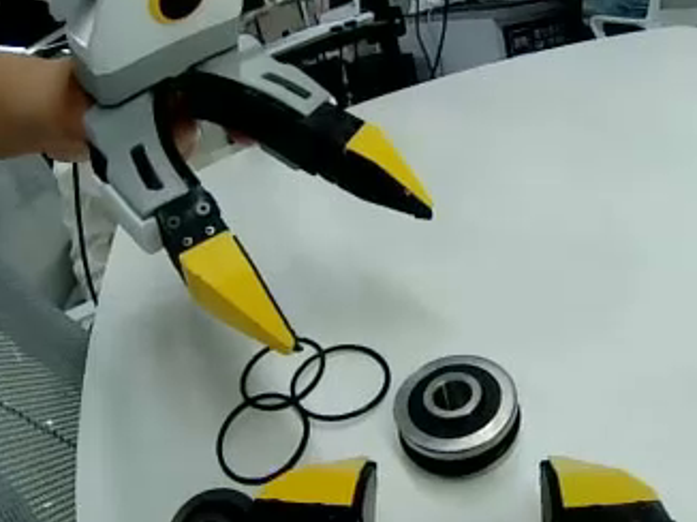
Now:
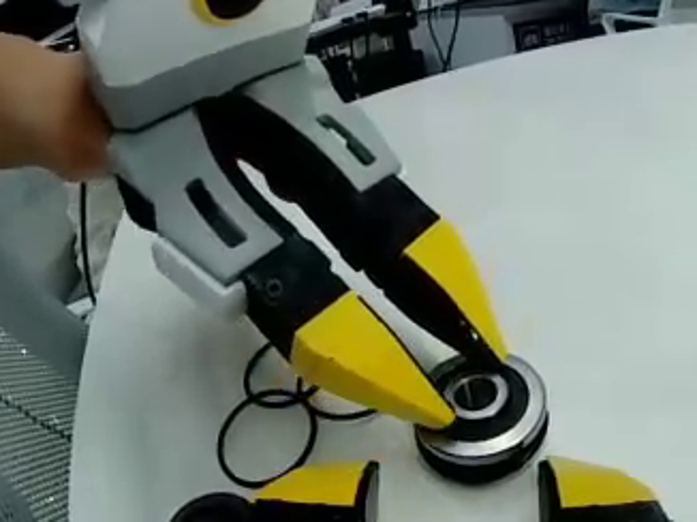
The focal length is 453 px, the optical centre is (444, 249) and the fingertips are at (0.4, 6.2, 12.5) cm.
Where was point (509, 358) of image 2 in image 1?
[482, 361]
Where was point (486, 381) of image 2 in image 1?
[461, 383]
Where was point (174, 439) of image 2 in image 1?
[174, 439]
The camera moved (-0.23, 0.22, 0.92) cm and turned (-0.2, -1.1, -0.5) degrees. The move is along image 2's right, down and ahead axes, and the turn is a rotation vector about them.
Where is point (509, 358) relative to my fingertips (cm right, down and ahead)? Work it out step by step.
Match in image 1: (482, 361)
Lens distortion: too large to triangulate
Depth by eye ≈ 13.8 cm
Right of the camera = (x - centre x) × depth / focal length = (509 - 444) × 13.8 / 453 = 2.0 cm
Down from the camera = (y - centre y) × depth / focal length = (358 - 249) × 13.8 / 453 = 3.3 cm
Offset = (right, down, depth) - fingertips = (2.0, 3.3, 13.8) - (0.4, 6.2, 12.5) = (1.6, -2.9, 1.3) cm
Between the fingers? no
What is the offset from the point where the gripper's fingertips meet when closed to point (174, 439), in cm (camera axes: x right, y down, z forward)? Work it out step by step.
Match in image 1: (174, 439)
Lens distortion: too large to triangulate
Depth by eye ≈ 15.3 cm
Right of the camera ≈ -11.3 cm
Down from the camera ≈ 8.0 cm
Offset = (right, down, depth) - fingertips = (-11.3, 8.0, 15.3) - (0.4, 6.2, 12.5) = (-11.7, 1.8, 2.8) cm
Between the fingers? no
